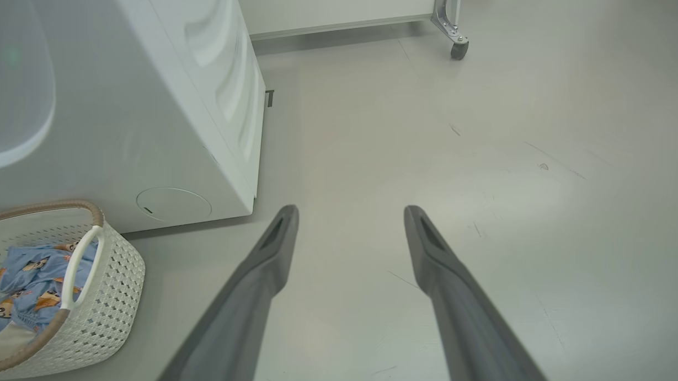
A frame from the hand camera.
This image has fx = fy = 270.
What depth does the camera see the point at <325, 143> at? Answer: 65.0 centimetres
Find the depth of the point at <517, 240>. Answer: 46.1 centimetres
Could you figure out which of the point at <459, 231> and the point at <100, 293> is farther away? Answer: The point at <459, 231>
Distance of the point at <395, 26> from the lens? Answer: 101.8 centimetres
